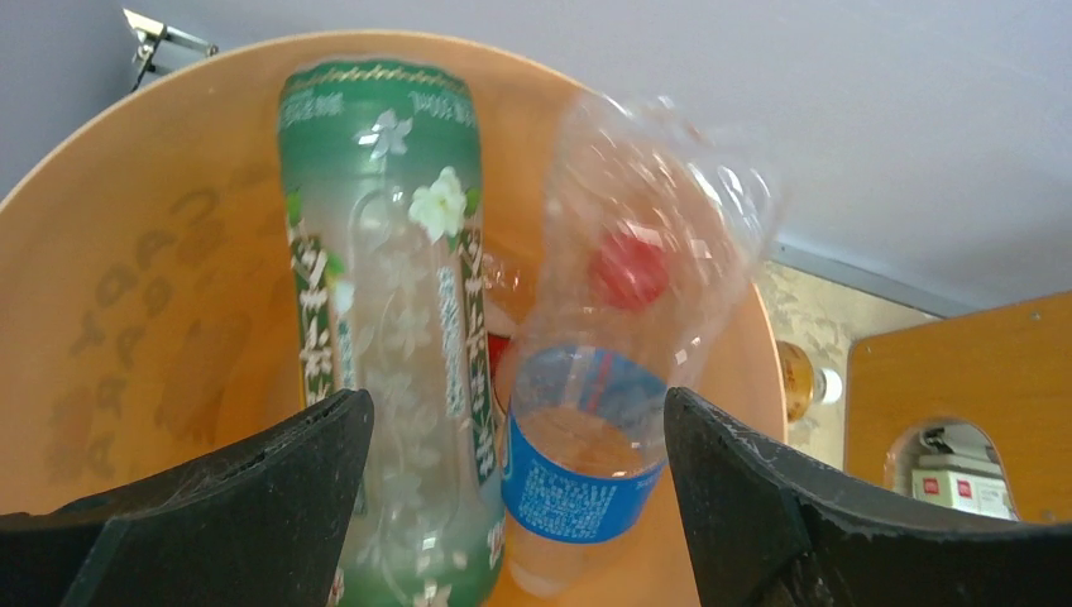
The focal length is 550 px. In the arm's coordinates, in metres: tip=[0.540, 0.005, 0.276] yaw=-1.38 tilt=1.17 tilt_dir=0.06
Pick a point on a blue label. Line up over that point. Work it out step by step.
Blue label: pixel (582, 503)
Where the gripper would land: (494, 409)
Gap right in the picture: about 0.029 m
Gap up in the picture: about -0.029 m
Picture right, in the arm's axes = (cos(yaw), sin(yaw)) = (cos(-1.38), sin(-1.38)) = (0.190, -0.982)
Picture up, in the arm's axes = (-sin(yaw), cos(yaw)) = (0.982, 0.190)
Move = gap right * picture right + gap up * picture up = 0.029 * (0.190, -0.982) + (-0.029) * (0.982, 0.190) = (-0.023, -0.034) m
Goal = tip + move = (0.540, 0.005) + (-0.023, -0.034) = (0.517, -0.029) m
Length of the move = sqrt((-0.023)^2 + (-0.034)^2) = 0.041 m
Lined up before moving (within 0.02 m)? 0.041 >= 0.02, so no
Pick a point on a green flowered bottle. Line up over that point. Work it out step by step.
Green flowered bottle: pixel (379, 291)
Where the gripper would land: (494, 409)
Gap right in the picture: about -0.038 m
Gap up in the picture: about 0.030 m
Picture right, in the arm's axes = (cos(yaw), sin(yaw)) = (cos(-1.38), sin(-1.38)) = (0.190, -0.982)
Picture up, in the arm's axes = (-sin(yaw), cos(yaw)) = (0.982, 0.190)
Move = gap right * picture right + gap up * picture up = -0.038 * (0.190, -0.982) + 0.030 * (0.982, 0.190) = (0.022, 0.043) m
Goal = tip + move = (0.540, 0.005) + (0.022, 0.043) = (0.562, 0.048) m
Length of the move = sqrt(0.022^2 + 0.043^2) = 0.048 m
Lined up before moving (within 0.02 m)? 0.048 >= 0.02, so no
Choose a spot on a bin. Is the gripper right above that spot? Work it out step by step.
Bin: pixel (120, 272)
Where the gripper would land: (494, 409)
Gap right in the picture: about -0.125 m
Gap up in the picture: about 0.045 m
Picture right, in the arm's axes = (cos(yaw), sin(yaw)) = (cos(-1.38), sin(-1.38)) = (0.190, -0.982)
Picture up, in the arm's axes = (-sin(yaw), cos(yaw)) = (0.982, 0.190)
Move = gap right * picture right + gap up * picture up = -0.125 * (0.190, -0.982) + 0.045 * (0.982, 0.190) = (0.020, 0.131) m
Goal = tip + move = (0.540, 0.005) + (0.020, 0.131) = (0.560, 0.136) m
Length of the move = sqrt(0.020^2 + 0.131^2) = 0.133 m
Lined up (within 0.02 m)? 0.133 >= 0.02, so no
